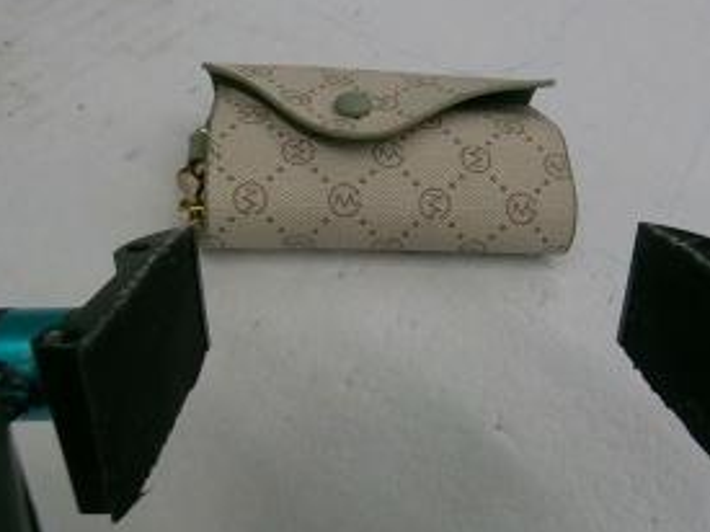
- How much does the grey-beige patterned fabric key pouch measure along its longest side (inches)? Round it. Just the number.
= 4
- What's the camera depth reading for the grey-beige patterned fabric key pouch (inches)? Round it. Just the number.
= 6
